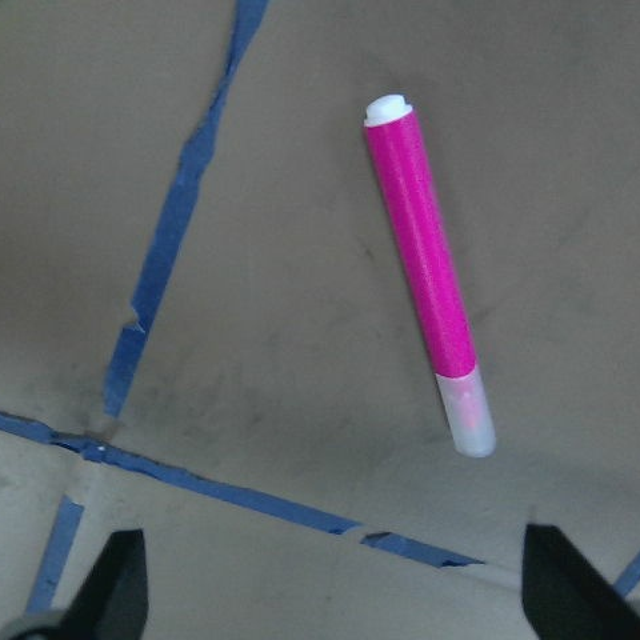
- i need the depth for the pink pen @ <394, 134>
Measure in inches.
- Its depth is about 7.4 inches.
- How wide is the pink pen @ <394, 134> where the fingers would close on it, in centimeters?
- About 1.5 centimeters, judging by the image.
